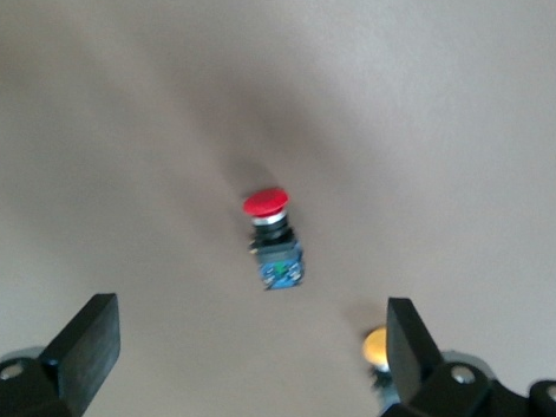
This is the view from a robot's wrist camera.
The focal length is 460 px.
The lateral correction needed for the orange-capped button at (375, 344) is to the right.
In the wrist camera image, pointing straight at the orange-capped button at (375, 344) requires the gripper to move down.
Looking down the gripper's axis, the fingertips are behind the orange-capped button at (375, 344) by 22 centimetres.
